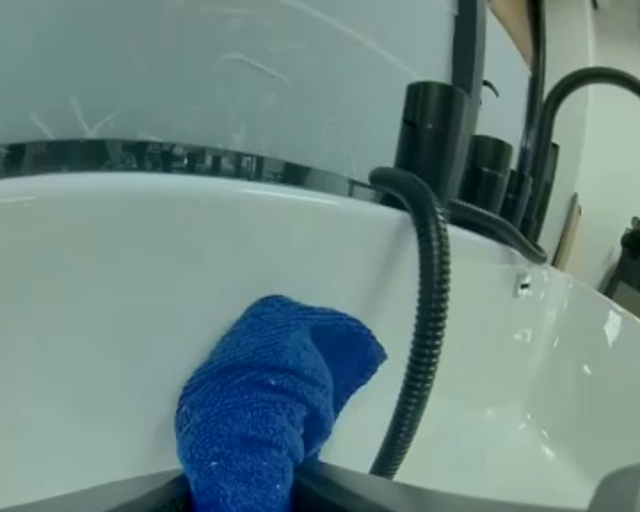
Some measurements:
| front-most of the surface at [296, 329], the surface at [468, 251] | the surface at [296, 329] |
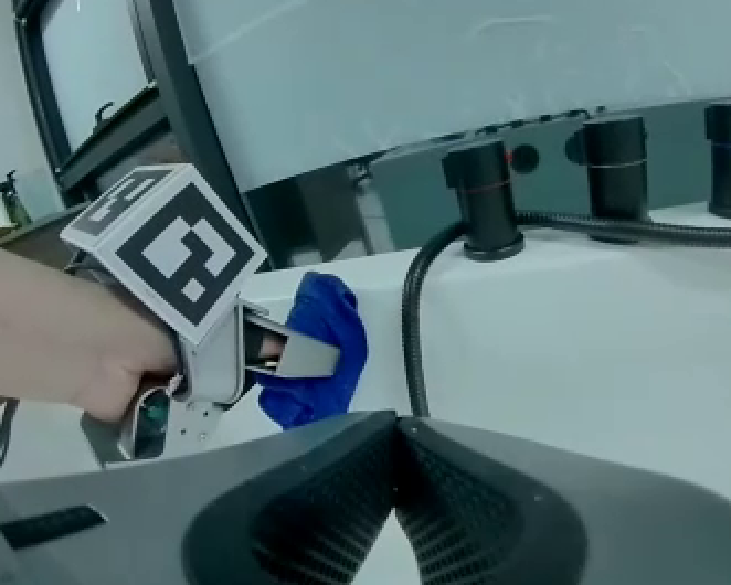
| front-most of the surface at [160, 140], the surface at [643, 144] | the surface at [643, 144] |
